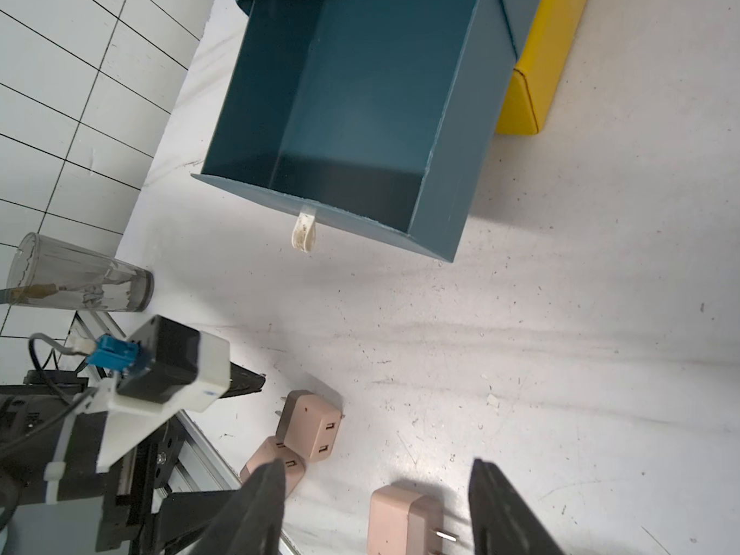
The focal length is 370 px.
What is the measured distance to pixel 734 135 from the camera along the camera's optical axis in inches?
8.15

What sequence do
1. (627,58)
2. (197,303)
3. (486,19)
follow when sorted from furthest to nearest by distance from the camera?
(197,303) > (627,58) > (486,19)

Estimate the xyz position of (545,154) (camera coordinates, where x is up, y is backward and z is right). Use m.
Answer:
(0.084, -0.264, 0.128)

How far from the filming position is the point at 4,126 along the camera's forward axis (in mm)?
518

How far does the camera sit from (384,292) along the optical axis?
318mm

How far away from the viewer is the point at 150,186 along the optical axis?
0.610 m

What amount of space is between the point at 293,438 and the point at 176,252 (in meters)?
0.335

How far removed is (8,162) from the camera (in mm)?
531

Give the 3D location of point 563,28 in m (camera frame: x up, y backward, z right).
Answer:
(0.158, -0.244, 0.132)

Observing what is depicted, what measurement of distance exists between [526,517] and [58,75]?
0.751m

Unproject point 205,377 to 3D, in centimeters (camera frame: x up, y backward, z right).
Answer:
(-5.4, -21.5, -9.6)

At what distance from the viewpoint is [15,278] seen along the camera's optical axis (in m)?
0.439

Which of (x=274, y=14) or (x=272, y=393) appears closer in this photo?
(x=274, y=14)

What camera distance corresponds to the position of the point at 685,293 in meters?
0.205

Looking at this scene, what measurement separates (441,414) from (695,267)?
0.178 meters

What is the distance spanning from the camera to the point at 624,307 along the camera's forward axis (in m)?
0.220

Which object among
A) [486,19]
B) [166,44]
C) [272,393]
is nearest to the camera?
[486,19]

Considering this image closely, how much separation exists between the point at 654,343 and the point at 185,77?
2.392 feet

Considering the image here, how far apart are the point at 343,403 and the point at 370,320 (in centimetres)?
7.0

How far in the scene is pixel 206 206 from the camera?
0.502m

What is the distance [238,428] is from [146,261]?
319 mm

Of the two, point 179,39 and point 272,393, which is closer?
point 272,393

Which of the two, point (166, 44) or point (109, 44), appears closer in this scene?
point (109, 44)
